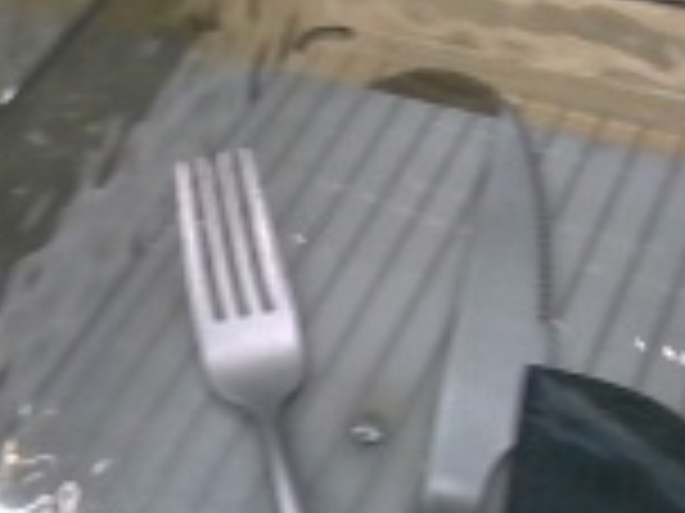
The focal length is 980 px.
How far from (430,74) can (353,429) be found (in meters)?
0.118

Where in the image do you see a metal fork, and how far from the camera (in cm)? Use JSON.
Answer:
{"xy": [250, 321], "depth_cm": 23.5}

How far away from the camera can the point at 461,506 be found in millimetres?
208

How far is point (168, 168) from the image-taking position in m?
0.268

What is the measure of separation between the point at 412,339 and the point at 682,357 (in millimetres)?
57

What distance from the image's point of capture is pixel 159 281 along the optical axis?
0.248 m

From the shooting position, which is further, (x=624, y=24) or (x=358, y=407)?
(x=624, y=24)

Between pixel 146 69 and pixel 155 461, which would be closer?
pixel 155 461

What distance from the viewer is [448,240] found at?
258 millimetres

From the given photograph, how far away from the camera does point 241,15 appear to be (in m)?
0.293

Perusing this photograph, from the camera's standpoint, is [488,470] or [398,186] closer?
[488,470]

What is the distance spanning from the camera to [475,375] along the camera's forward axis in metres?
0.230

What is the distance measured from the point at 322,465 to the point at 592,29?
0.139 meters

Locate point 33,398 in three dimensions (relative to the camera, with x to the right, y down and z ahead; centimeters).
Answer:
(-7.3, 3.3, 22.4)

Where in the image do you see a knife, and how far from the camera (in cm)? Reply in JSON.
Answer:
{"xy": [493, 303], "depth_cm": 24.4}

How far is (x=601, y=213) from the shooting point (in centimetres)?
26.4

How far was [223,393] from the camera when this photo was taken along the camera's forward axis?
0.224 metres

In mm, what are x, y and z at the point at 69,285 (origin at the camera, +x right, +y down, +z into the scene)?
(-66, 7, 234)

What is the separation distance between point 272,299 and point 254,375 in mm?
22
